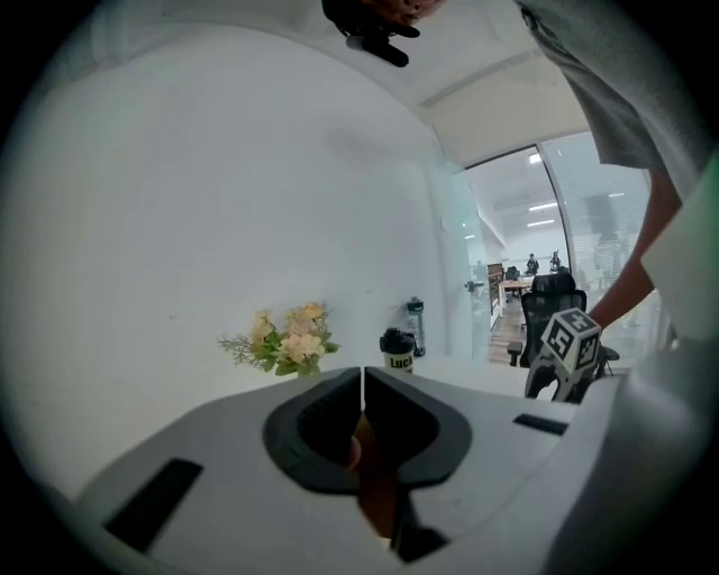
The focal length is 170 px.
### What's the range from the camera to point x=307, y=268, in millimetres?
Roughly 465 millimeters from the viewpoint.

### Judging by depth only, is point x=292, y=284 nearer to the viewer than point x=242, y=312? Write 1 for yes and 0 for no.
0

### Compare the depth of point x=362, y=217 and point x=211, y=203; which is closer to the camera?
Point x=211, y=203 sits closer.

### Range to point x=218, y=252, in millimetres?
Estimated at 326 millimeters.

